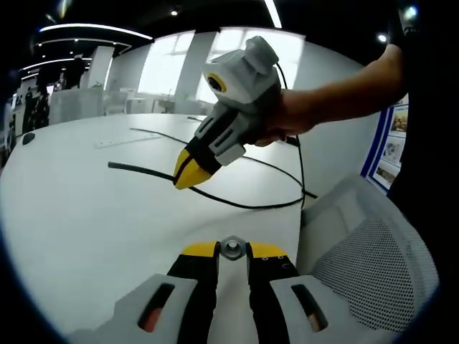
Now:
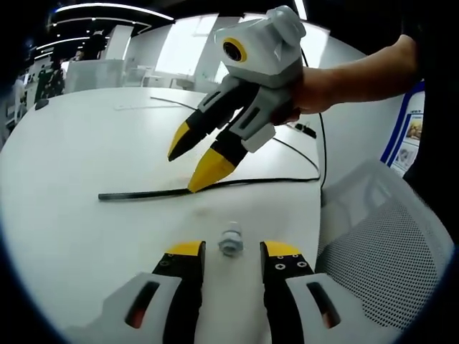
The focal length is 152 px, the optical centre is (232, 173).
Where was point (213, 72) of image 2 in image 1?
[193, 91]
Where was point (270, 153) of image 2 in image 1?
[249, 177]
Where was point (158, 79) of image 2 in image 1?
[140, 101]
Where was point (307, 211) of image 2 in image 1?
[286, 236]
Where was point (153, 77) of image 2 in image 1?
[135, 100]
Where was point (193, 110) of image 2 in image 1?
[173, 138]
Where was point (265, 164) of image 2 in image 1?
[243, 192]
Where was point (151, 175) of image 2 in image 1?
[136, 222]
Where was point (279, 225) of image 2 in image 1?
hidden
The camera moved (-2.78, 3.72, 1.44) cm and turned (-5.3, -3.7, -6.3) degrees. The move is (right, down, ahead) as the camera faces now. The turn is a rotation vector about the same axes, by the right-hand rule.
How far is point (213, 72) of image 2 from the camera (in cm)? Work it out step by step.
In image 1: (193, 91)
Lens distortion: too large to triangulate
Estimated depth ≈ 276.4 cm
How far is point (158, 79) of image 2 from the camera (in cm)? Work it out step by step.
In image 1: (140, 101)
Lens distortion: too large to triangulate
Estimated depth ≈ 274.5 cm
